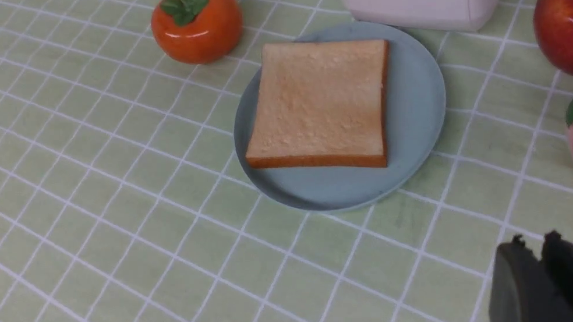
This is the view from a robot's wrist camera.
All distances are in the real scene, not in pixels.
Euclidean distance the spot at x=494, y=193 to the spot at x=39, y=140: 487 mm
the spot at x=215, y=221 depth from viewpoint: 469 mm
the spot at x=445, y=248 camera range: 379 mm
